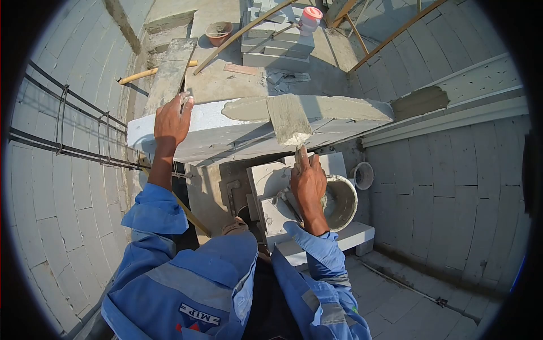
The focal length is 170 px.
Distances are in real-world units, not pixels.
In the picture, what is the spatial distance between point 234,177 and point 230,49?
123.0 cm

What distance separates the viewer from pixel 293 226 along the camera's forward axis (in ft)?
1.451

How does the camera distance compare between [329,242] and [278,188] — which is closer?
[329,242]

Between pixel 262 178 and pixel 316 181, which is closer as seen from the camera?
pixel 316 181

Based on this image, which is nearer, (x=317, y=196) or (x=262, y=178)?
(x=317, y=196)

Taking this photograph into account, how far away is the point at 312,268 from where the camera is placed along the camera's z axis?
1.315ft

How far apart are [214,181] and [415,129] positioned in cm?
163.8

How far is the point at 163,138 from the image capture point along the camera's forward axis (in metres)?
0.344

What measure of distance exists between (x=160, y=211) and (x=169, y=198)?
40 mm

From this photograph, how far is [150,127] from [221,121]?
19.3cm

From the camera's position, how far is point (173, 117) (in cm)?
33.5

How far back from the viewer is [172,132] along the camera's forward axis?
341 millimetres

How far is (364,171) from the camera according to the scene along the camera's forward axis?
1546 mm

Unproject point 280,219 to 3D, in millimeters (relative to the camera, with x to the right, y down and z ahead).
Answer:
(54, 249, 911)

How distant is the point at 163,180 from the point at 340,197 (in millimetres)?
855

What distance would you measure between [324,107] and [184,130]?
380 millimetres

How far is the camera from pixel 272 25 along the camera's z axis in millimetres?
941

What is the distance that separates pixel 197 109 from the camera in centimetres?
39.9

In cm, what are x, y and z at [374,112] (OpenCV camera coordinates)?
(37.2, -21.7, 51.1)

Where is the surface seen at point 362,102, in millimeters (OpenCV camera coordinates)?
(309, -237, 491)

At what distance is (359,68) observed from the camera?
1345mm
